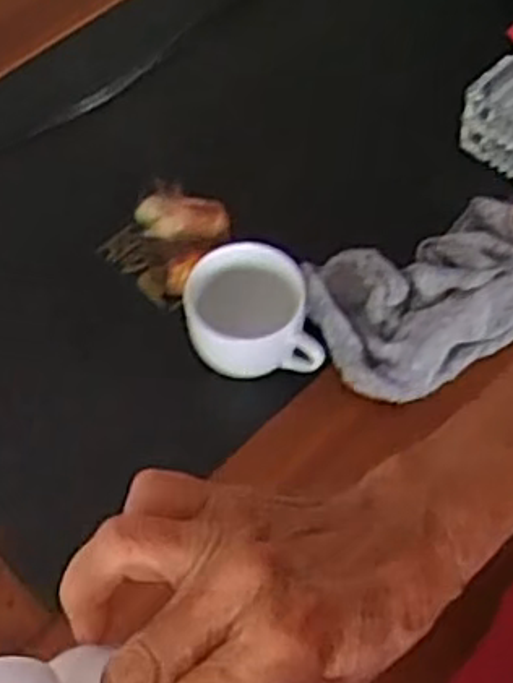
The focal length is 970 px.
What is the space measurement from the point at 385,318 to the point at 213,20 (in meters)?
0.367

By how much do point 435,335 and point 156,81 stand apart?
14.12 inches

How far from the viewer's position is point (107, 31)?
85.7cm

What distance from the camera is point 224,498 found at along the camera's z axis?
34.1 centimetres

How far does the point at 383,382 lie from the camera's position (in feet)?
2.071

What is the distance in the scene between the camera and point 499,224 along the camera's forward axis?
690 mm

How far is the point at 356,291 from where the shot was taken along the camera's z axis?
671 mm

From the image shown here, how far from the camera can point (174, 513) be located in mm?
330

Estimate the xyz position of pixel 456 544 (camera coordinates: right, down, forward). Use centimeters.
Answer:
(6.8, 6.9, 34.0)

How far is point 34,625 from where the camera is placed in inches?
22.12

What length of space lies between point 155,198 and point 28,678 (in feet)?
1.458

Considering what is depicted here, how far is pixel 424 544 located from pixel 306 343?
0.954 ft

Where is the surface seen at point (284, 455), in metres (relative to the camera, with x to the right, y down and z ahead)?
(0.018, 0.072, 0.631)

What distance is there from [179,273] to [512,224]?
0.239 m

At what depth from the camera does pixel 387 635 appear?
1.043 ft

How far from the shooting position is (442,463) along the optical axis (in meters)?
0.362

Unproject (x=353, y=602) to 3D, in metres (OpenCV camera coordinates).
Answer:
(0.030, 0.081, 0.312)

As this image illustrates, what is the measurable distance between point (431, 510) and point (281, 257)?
1.030 feet
